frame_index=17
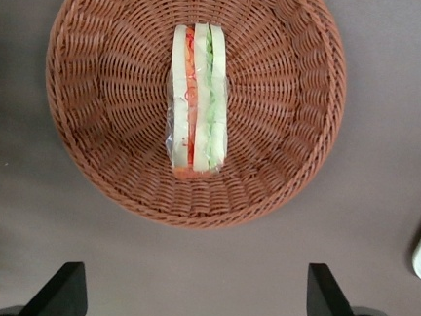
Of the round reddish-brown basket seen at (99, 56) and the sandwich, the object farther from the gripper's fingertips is the round reddish-brown basket.
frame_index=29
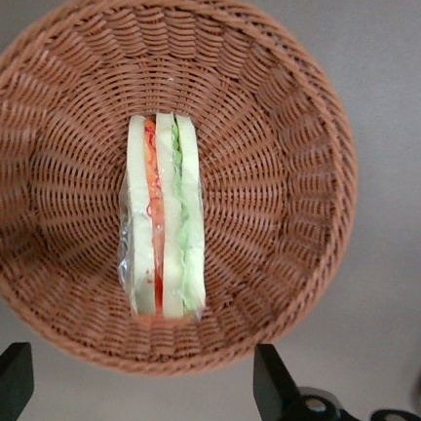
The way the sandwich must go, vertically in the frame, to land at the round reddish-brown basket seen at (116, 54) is up.
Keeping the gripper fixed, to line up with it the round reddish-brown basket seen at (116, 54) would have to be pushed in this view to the right.
